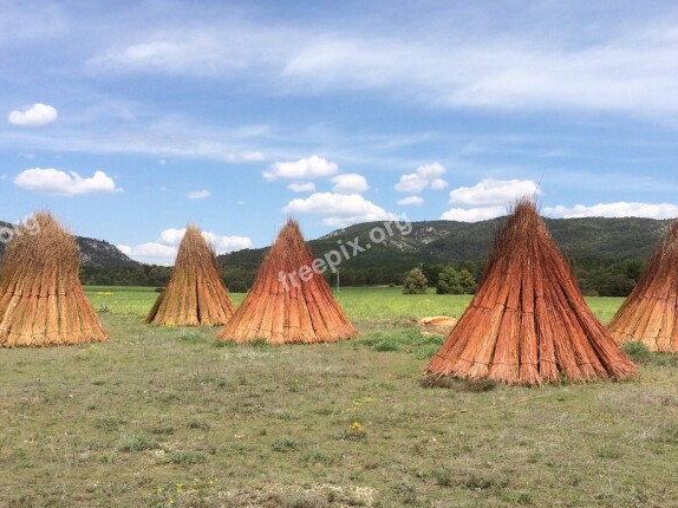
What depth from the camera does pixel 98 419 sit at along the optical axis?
7.15 meters

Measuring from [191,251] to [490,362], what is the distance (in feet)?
40.5

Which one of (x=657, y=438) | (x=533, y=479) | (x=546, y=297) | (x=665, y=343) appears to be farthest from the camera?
(x=665, y=343)

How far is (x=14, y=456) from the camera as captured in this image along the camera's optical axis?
5.87m

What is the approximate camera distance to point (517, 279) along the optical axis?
31.2ft

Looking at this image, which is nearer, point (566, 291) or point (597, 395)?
point (597, 395)

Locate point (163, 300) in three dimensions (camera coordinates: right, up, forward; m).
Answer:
(-5.47, -1.49, 19.41)

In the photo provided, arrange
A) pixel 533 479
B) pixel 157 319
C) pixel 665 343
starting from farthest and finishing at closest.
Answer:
pixel 157 319
pixel 665 343
pixel 533 479

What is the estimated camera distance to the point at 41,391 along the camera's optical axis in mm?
8927

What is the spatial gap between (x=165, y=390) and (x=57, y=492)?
13.0 ft

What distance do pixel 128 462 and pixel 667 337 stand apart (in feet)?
35.9

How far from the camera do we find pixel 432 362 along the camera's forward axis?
9.82 m

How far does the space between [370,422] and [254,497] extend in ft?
8.27

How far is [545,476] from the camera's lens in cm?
492

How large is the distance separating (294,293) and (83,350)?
4857 mm

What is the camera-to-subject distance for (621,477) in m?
4.86

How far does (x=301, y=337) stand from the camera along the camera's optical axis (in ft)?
47.7

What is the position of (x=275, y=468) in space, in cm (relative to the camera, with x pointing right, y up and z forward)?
(-56, -192, 539)

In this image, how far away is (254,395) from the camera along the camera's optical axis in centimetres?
853

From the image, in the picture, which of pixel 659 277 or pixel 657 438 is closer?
pixel 657 438

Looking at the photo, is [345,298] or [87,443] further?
[345,298]

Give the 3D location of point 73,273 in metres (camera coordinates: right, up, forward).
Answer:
(-6.49, -0.51, 15.38)

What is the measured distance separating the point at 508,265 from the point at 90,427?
6.42 meters
